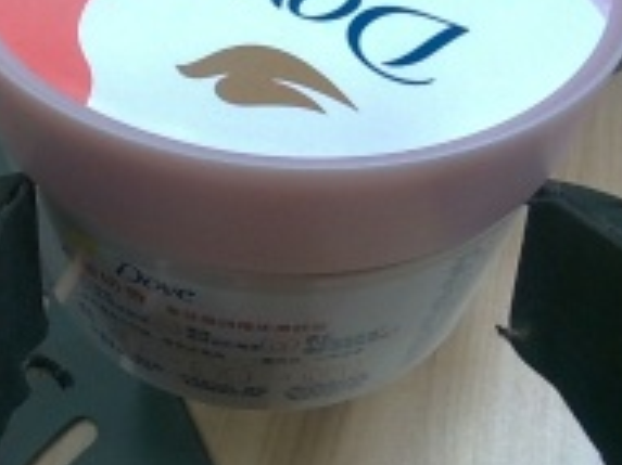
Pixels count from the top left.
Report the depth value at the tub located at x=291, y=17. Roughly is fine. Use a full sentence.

In camera coordinates, the tub located at x=291, y=17 has a depth of 0.08 m.

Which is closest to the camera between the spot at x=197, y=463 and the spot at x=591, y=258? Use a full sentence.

Comparing the spot at x=197, y=463 with the spot at x=591, y=258, the nearer to the camera is the spot at x=591, y=258.

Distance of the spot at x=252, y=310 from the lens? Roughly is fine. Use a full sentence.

The picture puts the spot at x=252, y=310 at a depth of 0.09 m.

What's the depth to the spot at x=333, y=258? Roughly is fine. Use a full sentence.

The camera is separated from the spot at x=333, y=258 by 0.08 m.

